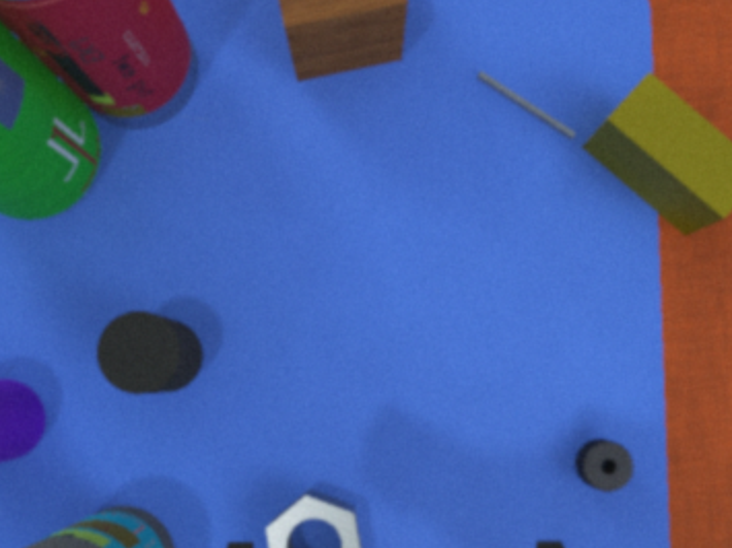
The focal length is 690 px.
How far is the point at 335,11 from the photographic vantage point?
290 mm

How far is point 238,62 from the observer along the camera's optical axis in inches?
13.41

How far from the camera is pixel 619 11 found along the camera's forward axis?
0.34 metres

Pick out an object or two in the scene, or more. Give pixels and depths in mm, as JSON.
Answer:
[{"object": "cylinder", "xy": [149, 353], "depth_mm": 280}, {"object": "block", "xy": [673, 157], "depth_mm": 296}, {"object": "gear", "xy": [613, 468], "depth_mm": 301}]

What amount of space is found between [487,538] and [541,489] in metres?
0.03

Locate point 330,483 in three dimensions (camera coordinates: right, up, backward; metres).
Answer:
(-0.016, -0.097, -0.310)

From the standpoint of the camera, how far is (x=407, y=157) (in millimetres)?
333

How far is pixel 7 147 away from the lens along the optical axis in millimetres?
260

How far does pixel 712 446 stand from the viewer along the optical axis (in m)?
0.31

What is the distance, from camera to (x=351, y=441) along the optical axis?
313mm

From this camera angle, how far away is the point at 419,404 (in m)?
0.32

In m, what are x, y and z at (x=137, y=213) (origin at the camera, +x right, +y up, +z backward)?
(-0.108, 0.027, -0.330)
